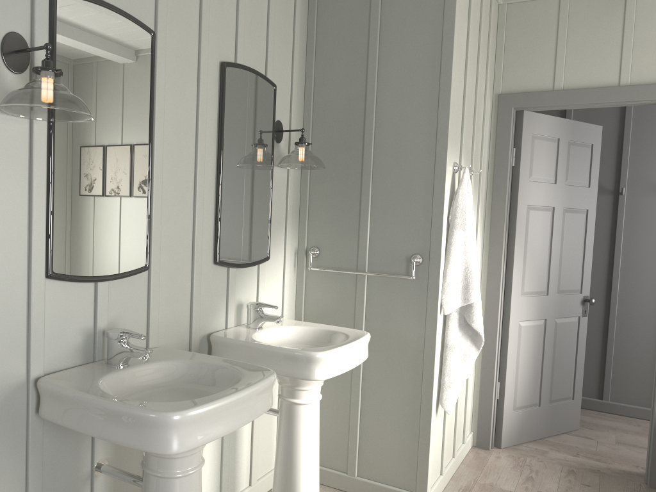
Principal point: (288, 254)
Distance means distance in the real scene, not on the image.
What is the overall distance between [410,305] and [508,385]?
1279 millimetres

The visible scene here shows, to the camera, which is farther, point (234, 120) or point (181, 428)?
point (234, 120)

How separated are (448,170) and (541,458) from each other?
198 centimetres

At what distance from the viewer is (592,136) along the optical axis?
12.4ft

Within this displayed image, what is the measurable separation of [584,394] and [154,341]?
3.77 metres

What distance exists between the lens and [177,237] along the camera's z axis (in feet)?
7.10

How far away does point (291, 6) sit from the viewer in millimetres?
2772

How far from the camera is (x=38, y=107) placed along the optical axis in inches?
61.4

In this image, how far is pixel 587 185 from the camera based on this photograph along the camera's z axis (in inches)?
150

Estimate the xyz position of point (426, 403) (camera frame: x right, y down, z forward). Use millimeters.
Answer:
(658, 708, 2691)

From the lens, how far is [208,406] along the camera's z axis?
148cm

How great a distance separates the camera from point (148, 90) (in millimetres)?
1954

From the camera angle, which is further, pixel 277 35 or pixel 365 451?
pixel 365 451

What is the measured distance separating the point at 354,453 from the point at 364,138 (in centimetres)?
159

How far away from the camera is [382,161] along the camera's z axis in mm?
2765

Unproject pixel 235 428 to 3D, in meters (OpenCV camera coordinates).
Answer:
(-0.15, 0.49, 1.59)

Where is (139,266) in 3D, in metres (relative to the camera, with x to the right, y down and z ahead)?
(-0.52, 0.04, 1.98)

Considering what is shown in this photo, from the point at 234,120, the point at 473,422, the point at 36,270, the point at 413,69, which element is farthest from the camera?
the point at 473,422

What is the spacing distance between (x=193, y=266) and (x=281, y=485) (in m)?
1.00

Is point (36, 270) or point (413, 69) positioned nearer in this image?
point (36, 270)

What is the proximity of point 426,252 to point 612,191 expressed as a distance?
97.8 inches

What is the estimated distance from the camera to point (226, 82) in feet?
7.66

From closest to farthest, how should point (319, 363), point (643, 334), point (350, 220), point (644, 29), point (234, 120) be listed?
point (319, 363), point (234, 120), point (350, 220), point (644, 29), point (643, 334)
